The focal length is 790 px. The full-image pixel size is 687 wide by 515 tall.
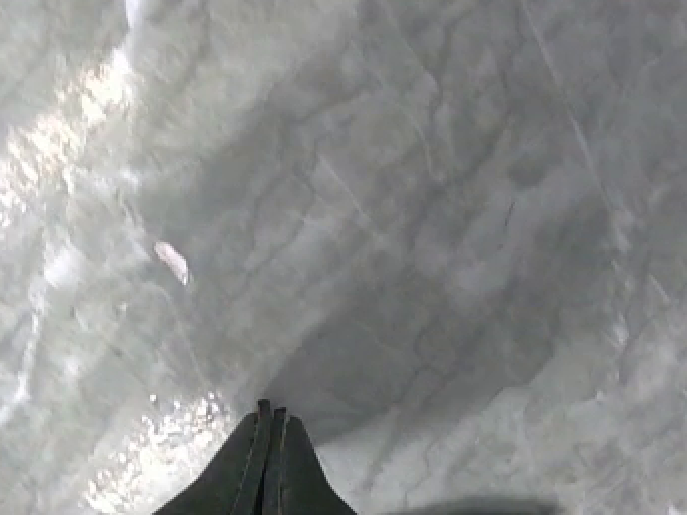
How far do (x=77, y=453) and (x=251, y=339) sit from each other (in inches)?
1.73

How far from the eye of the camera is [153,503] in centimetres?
15.5

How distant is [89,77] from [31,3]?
0.014 m

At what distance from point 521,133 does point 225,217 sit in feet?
0.165

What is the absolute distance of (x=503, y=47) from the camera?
0.126 meters

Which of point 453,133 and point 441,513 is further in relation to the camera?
point 441,513

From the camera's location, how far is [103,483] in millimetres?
153

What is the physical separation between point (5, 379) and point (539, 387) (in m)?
0.101

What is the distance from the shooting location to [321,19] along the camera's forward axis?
4.88 inches

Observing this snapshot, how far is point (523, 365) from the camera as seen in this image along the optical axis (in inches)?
5.69

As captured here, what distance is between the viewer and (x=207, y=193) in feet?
0.436

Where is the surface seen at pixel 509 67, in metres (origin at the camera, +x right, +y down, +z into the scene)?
(0.026, -0.029, 0.127)

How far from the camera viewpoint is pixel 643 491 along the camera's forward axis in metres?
0.154

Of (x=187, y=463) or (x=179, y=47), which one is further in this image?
(x=187, y=463)

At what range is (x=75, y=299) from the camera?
140mm

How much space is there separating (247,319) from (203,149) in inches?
1.23

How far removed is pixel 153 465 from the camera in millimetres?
152

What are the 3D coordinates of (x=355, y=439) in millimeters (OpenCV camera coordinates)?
(2, 35, 150)

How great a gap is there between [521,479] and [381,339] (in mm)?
42

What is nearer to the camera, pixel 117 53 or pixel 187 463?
pixel 117 53

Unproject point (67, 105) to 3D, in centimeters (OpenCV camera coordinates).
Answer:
(-4.5, -2.4, 12.8)
